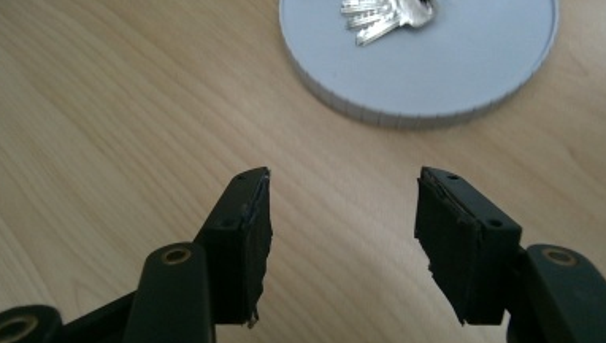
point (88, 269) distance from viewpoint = 192 mm
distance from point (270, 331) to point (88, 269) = 107 mm
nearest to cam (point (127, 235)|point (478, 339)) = point (478, 339)
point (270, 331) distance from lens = 169 mm
